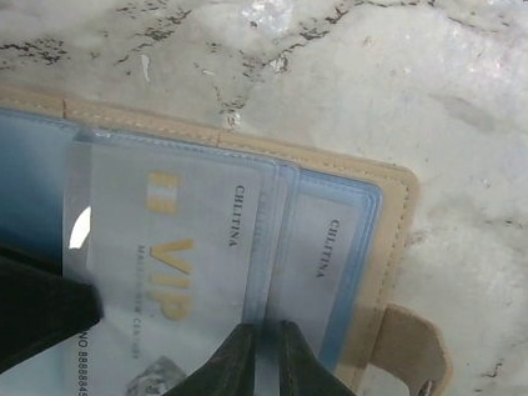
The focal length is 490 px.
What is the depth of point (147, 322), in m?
0.153
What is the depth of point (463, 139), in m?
0.136
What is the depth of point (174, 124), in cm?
13.6
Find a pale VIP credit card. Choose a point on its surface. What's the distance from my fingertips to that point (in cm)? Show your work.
Where the fingertips would meet: at (266, 335), depth ≈ 14.9 cm
Pale VIP credit card: at (174, 214), depth ≈ 14.0 cm
Forward = object depth - fingertip depth = 14.0 - 14.9 = -0.9 cm
Right of the fingertips ≈ -2.6 cm
Down from the fingertips ≈ -3.6 cm
Total distance = sqrt(forward^2 + right^2 + down^2) = sqrt((-0.9)^2 + (-2.6)^2 + (-3.6)^2) = 4.5 cm
